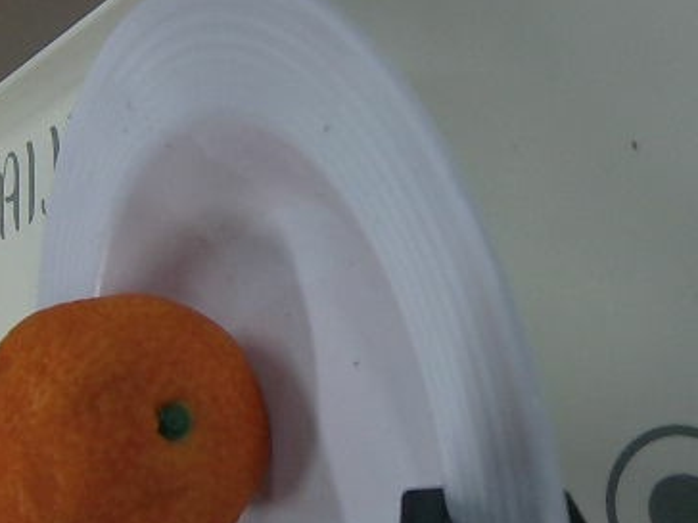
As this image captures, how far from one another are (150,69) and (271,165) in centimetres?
3.9

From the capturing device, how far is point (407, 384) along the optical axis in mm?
191

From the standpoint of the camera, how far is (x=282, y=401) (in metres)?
0.22

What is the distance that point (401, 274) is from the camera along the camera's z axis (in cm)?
13.7

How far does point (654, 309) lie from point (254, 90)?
9.2 centimetres

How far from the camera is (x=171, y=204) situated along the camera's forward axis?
22.8 cm

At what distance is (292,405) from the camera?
222mm

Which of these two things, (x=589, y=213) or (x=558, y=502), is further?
(x=589, y=213)

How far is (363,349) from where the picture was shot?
0.660 ft

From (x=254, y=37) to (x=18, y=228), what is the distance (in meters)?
0.21

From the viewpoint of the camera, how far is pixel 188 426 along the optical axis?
210 millimetres

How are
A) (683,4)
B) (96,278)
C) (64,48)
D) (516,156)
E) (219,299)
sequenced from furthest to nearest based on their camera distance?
(64,48) > (96,278) > (219,299) > (516,156) > (683,4)

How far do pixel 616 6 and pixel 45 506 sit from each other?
0.518 feet

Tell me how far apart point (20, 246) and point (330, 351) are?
0.597 feet

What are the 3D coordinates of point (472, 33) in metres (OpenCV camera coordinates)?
(0.029, -0.053, 0.204)

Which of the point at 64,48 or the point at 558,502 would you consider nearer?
the point at 558,502

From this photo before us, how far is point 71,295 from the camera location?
268 millimetres

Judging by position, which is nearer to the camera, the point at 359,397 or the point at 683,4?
the point at 683,4

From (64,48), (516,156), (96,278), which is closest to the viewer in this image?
(516,156)

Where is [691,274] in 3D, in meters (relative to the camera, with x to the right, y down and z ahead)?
(0.068, 0.003, 0.173)

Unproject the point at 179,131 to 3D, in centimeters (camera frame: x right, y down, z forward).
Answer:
(-3.9, -3.0, 20.9)

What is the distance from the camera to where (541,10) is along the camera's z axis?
0.19 m

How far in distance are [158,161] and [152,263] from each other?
3.4 cm
